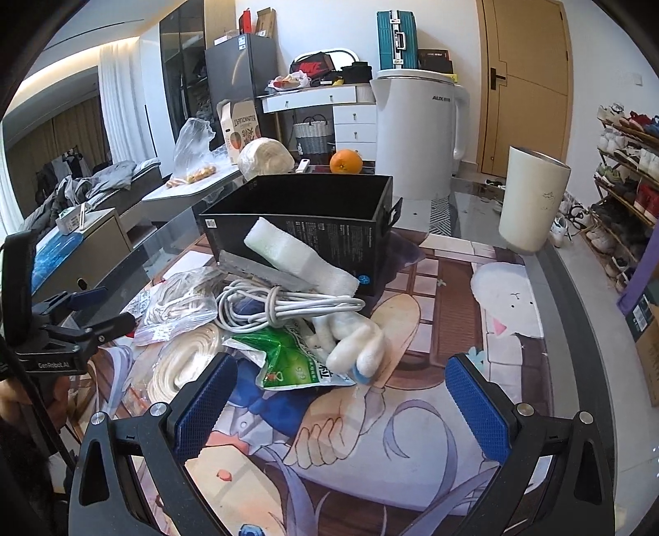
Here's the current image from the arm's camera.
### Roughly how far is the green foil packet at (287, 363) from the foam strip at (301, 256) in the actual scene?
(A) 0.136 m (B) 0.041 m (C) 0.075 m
C

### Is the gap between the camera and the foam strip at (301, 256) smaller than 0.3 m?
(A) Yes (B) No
A

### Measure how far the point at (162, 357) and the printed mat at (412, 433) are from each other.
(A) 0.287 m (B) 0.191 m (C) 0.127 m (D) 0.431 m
B

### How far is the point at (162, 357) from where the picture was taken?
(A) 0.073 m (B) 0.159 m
B

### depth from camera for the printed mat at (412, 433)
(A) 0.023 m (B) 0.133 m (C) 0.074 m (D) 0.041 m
B

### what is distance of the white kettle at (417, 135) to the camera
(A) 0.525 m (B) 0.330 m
B

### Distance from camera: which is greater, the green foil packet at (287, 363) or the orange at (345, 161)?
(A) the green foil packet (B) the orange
B

